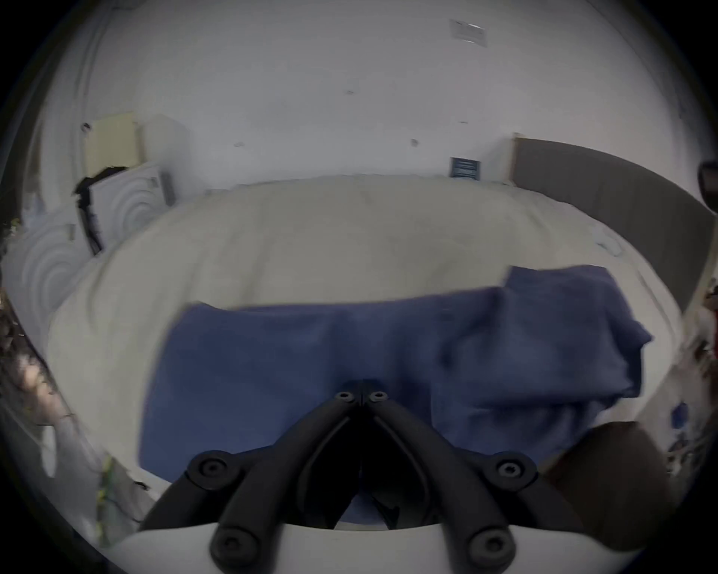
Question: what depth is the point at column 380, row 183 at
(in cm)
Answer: Estimated at 62.8 centimeters.

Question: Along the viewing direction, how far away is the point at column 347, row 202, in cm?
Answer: 43.2 centimeters or so.

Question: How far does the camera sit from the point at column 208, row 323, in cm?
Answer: Roughly 16.7 centimeters from the viewpoint.

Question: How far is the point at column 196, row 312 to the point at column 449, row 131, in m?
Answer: Just about 1.284 meters.

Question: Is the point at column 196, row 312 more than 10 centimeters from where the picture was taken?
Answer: Yes

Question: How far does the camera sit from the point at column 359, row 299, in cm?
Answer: That's 19.6 centimeters.

